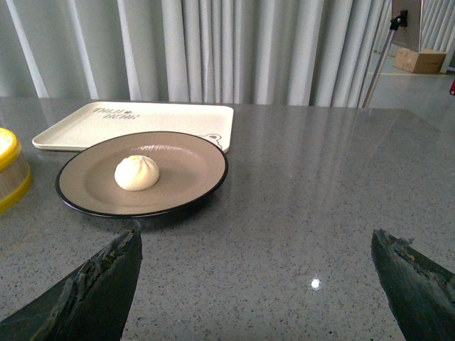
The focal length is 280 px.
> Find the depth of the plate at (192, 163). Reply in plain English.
The plate at (192, 163) lies at roughly 17.1 inches from the camera.
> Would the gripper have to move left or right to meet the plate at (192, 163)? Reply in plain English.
To reach the plate at (192, 163), the hand has to go left.
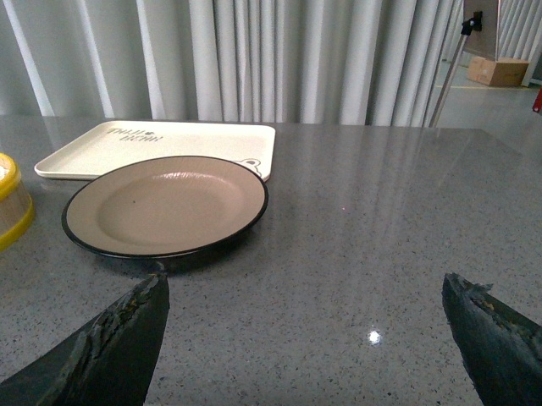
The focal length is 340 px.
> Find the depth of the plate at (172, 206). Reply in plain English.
The plate at (172, 206) lies at roughly 16.6 inches from the camera.
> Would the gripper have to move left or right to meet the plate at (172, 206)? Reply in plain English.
To reach the plate at (172, 206), the hand has to go left.
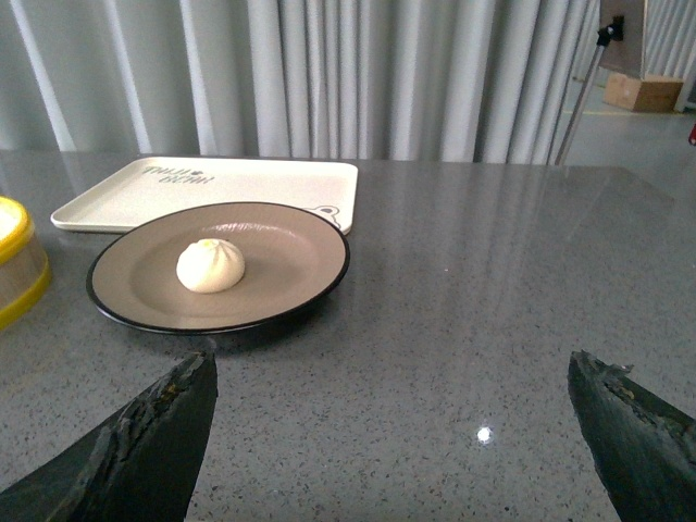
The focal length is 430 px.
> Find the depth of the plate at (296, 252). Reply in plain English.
The plate at (296, 252) lies at roughly 16.3 inches from the camera.
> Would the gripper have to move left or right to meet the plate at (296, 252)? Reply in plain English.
To reach the plate at (296, 252), the hand has to go left.
